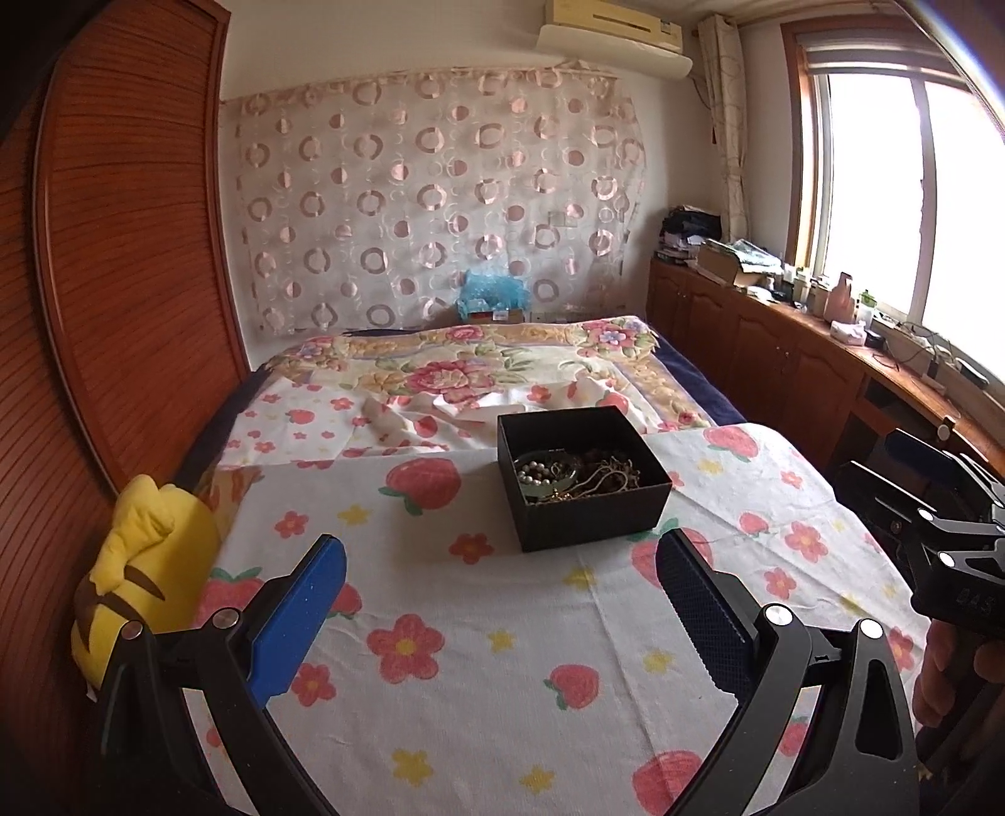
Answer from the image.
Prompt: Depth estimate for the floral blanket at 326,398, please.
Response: About 101.7 centimetres

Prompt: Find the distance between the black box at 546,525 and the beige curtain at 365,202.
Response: About 198.7 centimetres

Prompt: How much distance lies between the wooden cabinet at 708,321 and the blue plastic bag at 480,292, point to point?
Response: About 121.6 centimetres

